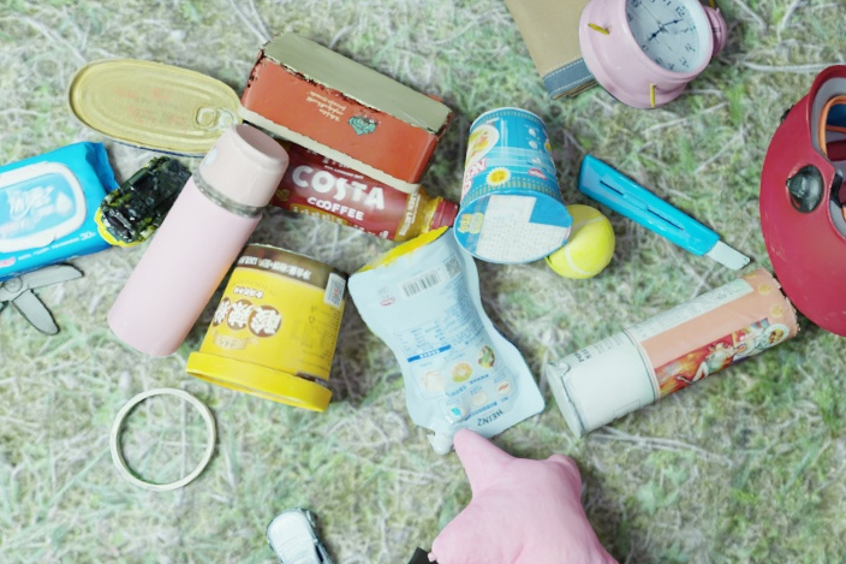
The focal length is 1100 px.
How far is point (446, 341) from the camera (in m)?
0.925
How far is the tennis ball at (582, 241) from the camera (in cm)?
96.9
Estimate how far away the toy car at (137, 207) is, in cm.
92.9
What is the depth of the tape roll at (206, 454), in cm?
93.8
